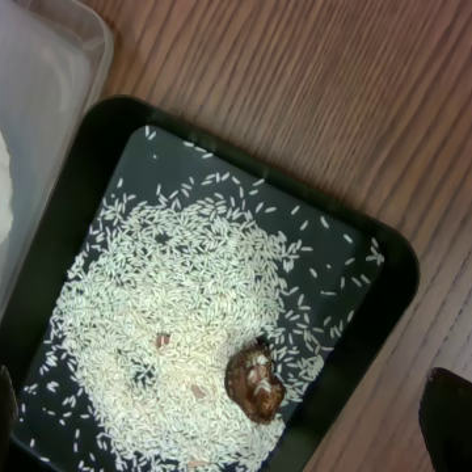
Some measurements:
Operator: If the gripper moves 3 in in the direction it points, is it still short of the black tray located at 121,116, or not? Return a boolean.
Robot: True
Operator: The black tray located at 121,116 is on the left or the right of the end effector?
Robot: Left.
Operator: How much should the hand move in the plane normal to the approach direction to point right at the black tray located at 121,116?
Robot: Left by 2.1 in, up by 1.3 in.
